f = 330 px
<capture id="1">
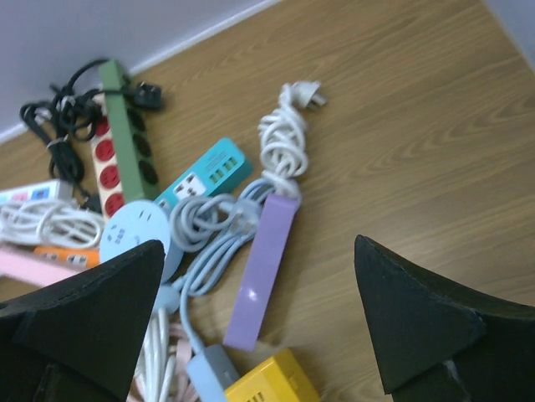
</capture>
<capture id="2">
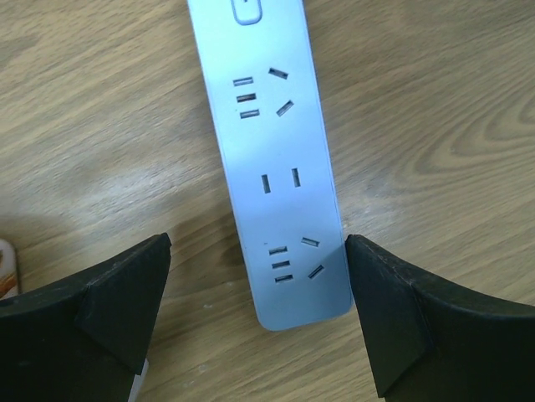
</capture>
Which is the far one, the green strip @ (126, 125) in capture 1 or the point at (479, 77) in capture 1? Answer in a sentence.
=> It would be the green strip @ (126, 125) in capture 1.
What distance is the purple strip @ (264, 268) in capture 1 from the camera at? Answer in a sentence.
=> That's 32.3 centimeters.
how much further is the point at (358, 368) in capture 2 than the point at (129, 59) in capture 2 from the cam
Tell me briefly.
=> Around 3.1 centimeters deeper.
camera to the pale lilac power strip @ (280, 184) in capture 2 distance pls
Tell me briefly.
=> About 13.1 centimeters.
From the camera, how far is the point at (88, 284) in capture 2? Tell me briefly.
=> Close to 8.8 centimeters.
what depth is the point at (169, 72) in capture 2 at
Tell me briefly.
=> 15.1 centimeters, roughly.
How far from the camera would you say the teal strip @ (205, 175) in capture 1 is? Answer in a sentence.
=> The teal strip @ (205, 175) in capture 1 sits about 39.9 centimeters away.
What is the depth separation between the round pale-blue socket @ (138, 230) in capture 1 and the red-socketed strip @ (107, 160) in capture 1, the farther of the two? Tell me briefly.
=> Just about 8.5 centimeters.
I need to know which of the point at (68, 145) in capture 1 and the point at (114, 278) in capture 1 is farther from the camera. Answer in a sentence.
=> That would be the point at (68, 145) in capture 1.
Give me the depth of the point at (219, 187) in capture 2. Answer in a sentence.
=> The point at (219, 187) in capture 2 sits about 16.0 centimeters away.
